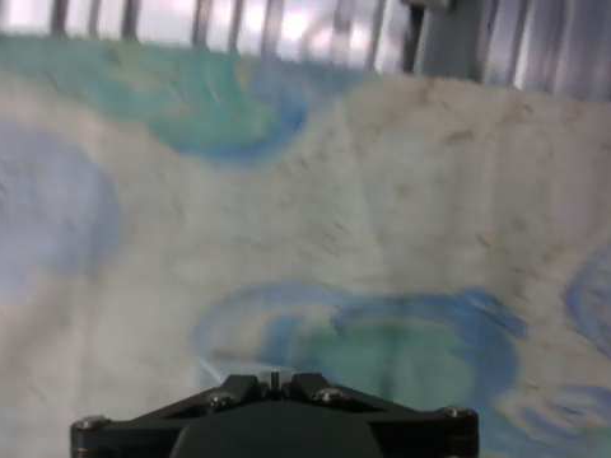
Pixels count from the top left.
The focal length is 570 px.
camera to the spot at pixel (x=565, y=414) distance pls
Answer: 13.3 inches
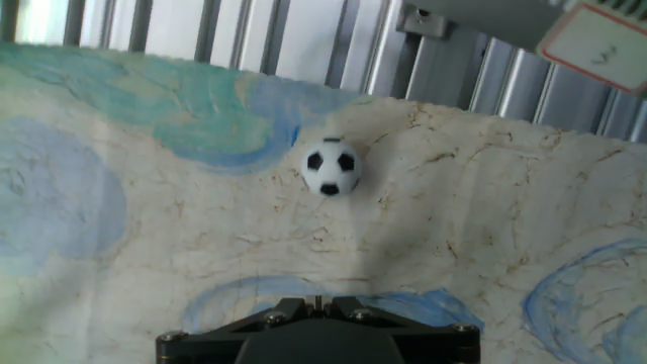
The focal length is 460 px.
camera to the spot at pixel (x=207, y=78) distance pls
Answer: 10.7 inches
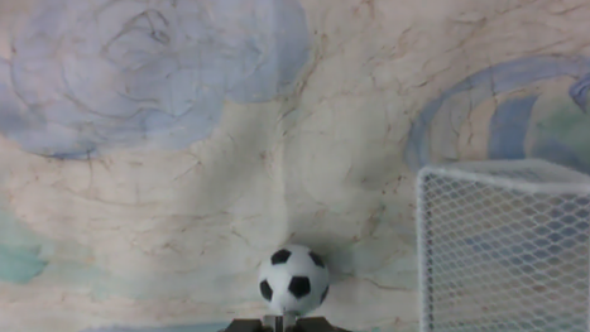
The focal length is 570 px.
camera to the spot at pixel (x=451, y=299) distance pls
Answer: 11.6 inches
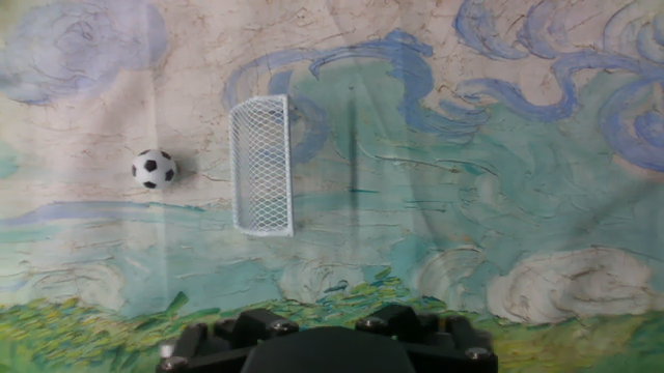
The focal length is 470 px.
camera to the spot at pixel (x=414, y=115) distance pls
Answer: 16.6 inches
